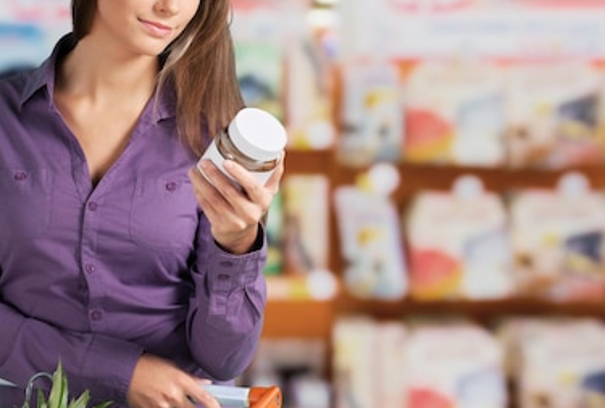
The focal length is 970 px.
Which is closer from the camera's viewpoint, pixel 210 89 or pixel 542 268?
pixel 210 89

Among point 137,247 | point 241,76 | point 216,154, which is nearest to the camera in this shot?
point 216,154

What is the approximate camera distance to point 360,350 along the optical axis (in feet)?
9.93

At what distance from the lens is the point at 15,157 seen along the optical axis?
4.38 feet

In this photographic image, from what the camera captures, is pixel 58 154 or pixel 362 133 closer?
pixel 58 154

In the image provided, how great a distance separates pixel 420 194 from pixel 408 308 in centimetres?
48

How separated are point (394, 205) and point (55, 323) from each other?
1.94 metres

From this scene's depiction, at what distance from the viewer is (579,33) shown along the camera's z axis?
313 centimetres

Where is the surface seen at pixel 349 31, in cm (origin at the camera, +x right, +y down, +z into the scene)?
(15, -56, 315)

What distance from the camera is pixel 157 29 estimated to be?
1317mm

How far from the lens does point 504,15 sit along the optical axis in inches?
123

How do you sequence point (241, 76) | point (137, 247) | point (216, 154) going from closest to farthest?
1. point (216, 154)
2. point (137, 247)
3. point (241, 76)

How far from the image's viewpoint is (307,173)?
325 centimetres

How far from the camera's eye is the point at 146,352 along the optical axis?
4.50 ft

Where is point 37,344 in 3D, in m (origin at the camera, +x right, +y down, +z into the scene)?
(-0.36, 0.19, 1.33)

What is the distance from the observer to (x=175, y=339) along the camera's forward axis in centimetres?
138

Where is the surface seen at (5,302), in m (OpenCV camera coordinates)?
(-0.42, 0.14, 1.37)

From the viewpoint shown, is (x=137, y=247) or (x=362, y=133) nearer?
(x=137, y=247)

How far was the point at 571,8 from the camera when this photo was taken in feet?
10.3

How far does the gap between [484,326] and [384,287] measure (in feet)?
1.71

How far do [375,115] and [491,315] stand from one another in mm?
870

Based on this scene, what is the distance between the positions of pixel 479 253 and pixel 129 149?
1.86m

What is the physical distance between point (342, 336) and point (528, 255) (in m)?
0.62
